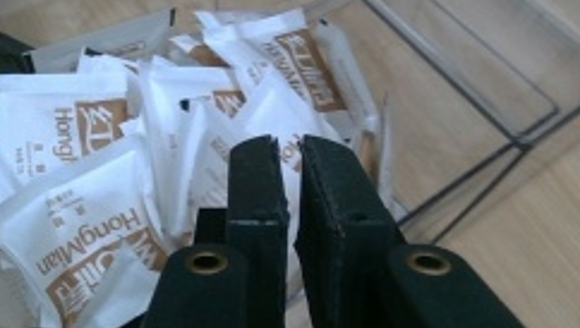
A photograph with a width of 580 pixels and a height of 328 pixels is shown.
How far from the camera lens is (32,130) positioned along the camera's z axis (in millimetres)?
175

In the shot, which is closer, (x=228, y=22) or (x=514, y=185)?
(x=228, y=22)

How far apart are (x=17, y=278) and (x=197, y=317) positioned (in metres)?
0.112

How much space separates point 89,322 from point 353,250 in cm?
10.4

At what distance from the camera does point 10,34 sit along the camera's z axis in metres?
0.192

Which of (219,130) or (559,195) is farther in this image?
(559,195)

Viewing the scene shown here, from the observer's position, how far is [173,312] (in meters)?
0.061

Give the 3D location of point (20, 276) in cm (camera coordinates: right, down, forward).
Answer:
(-7.8, 3.3, 14.5)

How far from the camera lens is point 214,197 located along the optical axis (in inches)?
6.61

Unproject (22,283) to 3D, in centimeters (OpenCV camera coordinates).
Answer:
(-7.8, 3.5, 14.6)

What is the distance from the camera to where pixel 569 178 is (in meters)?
0.276

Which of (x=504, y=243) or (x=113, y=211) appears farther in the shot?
(x=504, y=243)

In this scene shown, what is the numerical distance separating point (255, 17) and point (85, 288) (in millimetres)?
141

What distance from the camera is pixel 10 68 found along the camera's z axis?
0.201 meters

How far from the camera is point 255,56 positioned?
0.699 feet

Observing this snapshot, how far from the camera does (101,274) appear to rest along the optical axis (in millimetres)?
156

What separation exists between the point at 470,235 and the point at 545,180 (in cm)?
5.4

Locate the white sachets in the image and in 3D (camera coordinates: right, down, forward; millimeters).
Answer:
[82, 243], at (-65, 25, 159)
